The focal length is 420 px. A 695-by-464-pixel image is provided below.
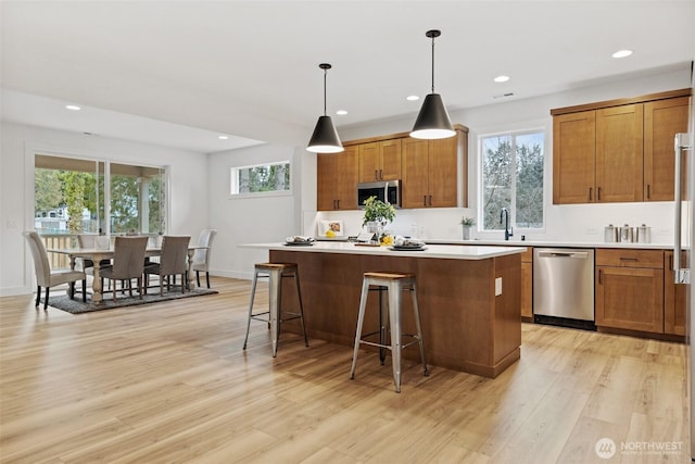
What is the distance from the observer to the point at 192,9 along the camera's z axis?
10.2 feet

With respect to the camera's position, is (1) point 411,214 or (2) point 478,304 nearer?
(2) point 478,304

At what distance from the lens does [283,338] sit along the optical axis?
406cm

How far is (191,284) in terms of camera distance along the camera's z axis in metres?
7.44

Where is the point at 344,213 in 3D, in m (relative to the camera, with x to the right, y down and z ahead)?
(-0.04, -0.30, 6.97)

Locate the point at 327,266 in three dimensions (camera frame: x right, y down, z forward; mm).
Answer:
(-185, 320, 3910)

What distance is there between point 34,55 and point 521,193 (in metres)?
5.43

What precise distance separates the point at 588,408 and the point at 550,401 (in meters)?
0.20

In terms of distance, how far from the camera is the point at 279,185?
8195 millimetres

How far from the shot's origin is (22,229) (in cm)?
681

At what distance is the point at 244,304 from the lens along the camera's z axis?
19.0ft

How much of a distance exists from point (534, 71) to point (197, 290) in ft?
18.9

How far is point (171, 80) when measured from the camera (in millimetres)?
4660

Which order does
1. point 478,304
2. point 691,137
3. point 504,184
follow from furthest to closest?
point 504,184
point 478,304
point 691,137

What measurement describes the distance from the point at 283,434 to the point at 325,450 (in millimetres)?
273

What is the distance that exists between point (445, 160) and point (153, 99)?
11.8 ft

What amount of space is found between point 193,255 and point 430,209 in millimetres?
4403

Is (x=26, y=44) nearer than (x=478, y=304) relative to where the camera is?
No

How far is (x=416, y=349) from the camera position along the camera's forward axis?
3.35 m

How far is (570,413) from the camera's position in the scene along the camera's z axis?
2.42m

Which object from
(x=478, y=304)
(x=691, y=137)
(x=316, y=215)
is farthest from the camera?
(x=316, y=215)

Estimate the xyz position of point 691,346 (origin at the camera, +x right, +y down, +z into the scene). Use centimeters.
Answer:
(164, 54, 203)
